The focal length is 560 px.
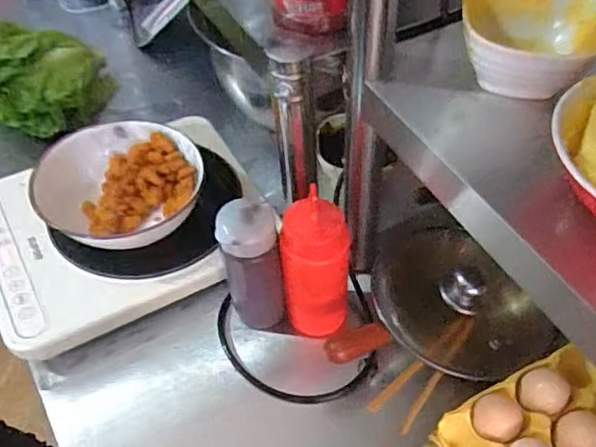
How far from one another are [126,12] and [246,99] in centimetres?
38.2

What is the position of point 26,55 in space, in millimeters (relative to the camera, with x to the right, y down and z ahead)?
(-365, -223, 838)

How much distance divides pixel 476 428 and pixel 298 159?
301 millimetres

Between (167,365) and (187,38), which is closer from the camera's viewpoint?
(167,365)

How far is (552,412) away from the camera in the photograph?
17.72 inches

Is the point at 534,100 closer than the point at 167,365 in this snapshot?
Yes

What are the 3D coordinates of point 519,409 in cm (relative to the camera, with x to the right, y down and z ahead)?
(18.7, 15.7, 44.4)

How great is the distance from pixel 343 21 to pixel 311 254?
19.4cm

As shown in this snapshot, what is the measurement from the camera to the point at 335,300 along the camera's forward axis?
550mm

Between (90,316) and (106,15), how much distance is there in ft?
2.21

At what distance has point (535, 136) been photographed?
454mm

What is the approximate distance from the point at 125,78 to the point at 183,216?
0.40m

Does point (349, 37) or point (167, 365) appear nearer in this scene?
point (349, 37)

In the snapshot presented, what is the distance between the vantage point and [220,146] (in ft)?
2.46

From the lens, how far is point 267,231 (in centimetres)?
50.5

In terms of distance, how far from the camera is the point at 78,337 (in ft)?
1.92

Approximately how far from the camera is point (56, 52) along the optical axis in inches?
33.77

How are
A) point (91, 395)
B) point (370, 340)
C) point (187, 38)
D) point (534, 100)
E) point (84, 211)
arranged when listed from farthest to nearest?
point (187, 38) > point (84, 211) > point (91, 395) > point (370, 340) > point (534, 100)

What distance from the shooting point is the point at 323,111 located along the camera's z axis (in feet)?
2.52

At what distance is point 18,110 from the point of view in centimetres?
81.6

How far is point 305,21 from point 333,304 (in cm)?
25.6

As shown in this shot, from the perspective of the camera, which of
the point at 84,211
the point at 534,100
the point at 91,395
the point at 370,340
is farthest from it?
the point at 84,211

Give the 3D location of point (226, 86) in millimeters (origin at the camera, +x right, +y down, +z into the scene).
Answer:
(-97, -189, 831)
